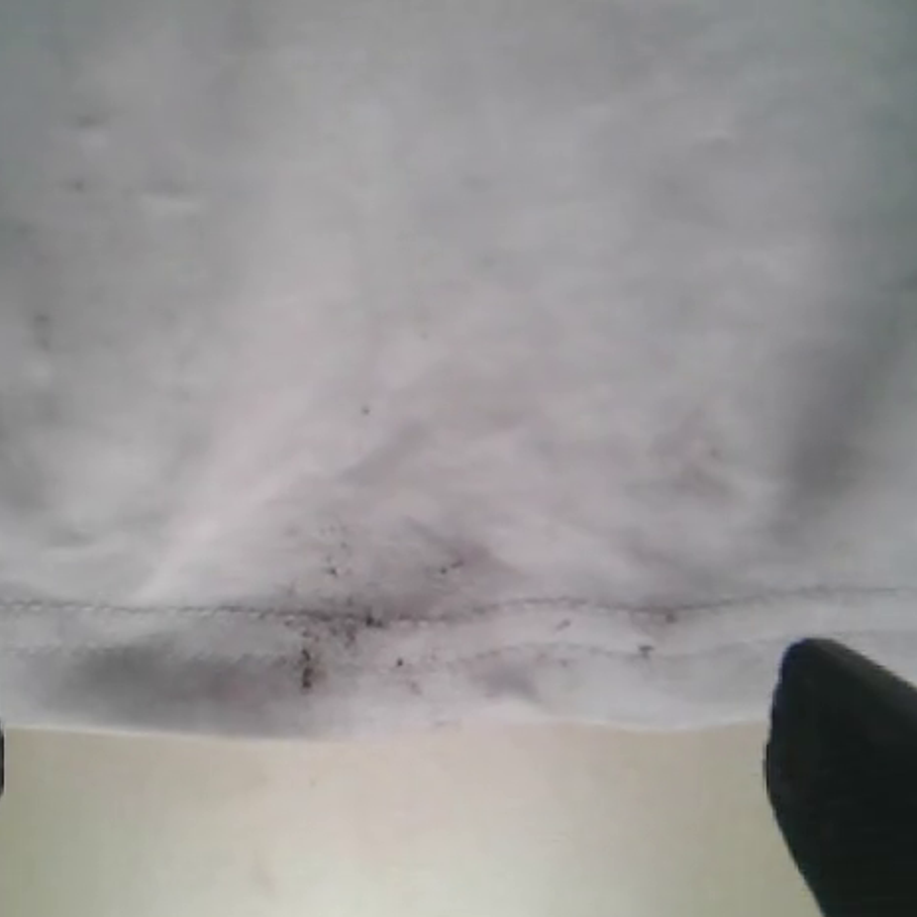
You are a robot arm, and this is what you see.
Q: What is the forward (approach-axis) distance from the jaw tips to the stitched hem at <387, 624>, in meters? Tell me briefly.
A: Something like 0.021 metres.
